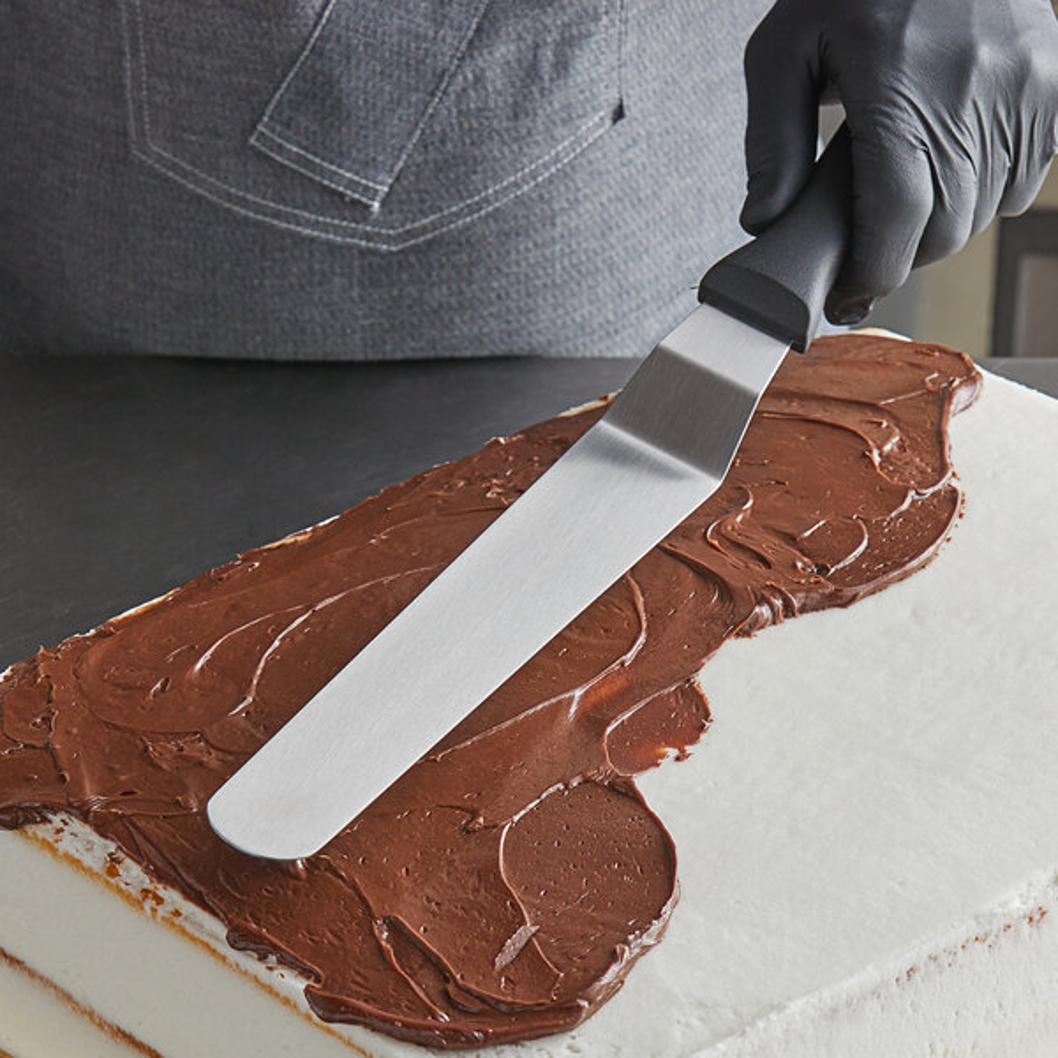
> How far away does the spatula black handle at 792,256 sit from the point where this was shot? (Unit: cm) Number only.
72.8
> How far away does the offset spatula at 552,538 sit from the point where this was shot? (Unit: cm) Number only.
68.1
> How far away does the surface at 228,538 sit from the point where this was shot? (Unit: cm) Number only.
81.7
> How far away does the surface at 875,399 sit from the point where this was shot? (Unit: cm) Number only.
78.2
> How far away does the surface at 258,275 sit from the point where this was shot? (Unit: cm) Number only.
91.4
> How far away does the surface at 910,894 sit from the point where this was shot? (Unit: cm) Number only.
60.9
